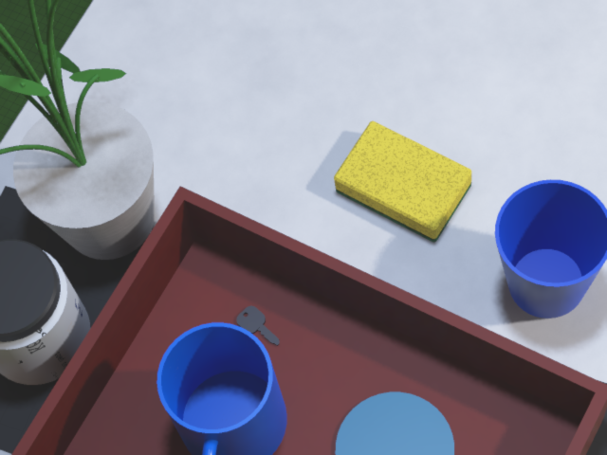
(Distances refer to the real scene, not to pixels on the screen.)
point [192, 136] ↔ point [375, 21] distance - 0.20 metres
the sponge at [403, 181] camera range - 1.29 metres
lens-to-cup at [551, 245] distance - 1.28 metres
